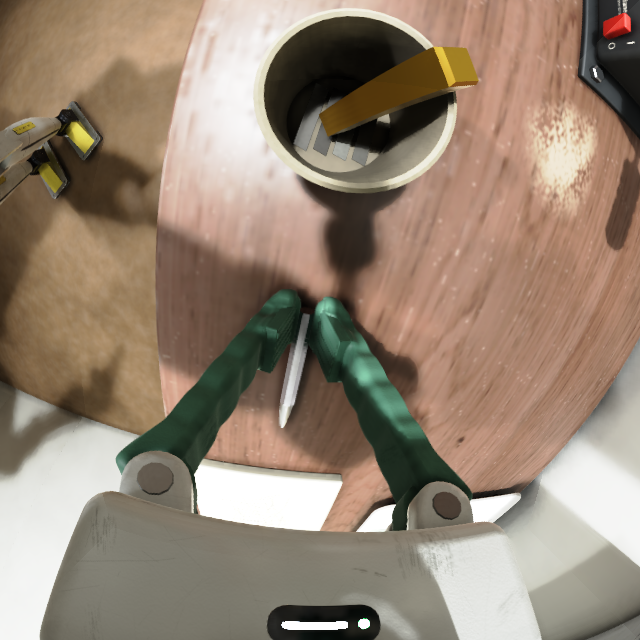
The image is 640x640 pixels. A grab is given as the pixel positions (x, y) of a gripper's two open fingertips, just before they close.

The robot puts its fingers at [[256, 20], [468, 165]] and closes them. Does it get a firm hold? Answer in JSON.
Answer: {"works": true}

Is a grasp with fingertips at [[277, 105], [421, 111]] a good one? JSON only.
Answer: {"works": false, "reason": "too_narrow"}

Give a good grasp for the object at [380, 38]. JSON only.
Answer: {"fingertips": [[244, 48], [451, 175]]}

